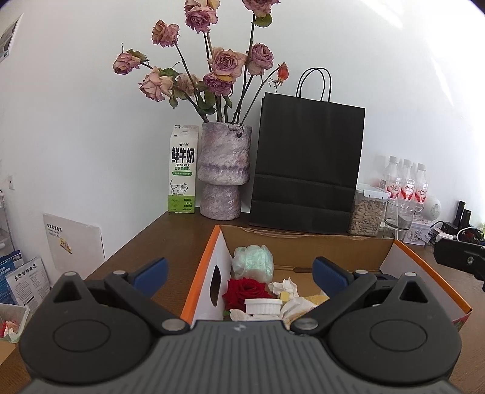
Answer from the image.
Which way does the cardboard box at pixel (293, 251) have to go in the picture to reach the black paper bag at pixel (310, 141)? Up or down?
Up.

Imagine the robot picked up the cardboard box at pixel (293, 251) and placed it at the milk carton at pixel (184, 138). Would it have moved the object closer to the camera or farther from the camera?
Farther.

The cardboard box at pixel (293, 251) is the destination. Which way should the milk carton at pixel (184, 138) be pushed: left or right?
Right.

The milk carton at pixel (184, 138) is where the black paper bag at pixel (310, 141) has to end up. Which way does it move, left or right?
Left.

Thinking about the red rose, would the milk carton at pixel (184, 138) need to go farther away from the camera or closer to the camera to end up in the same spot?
Closer.

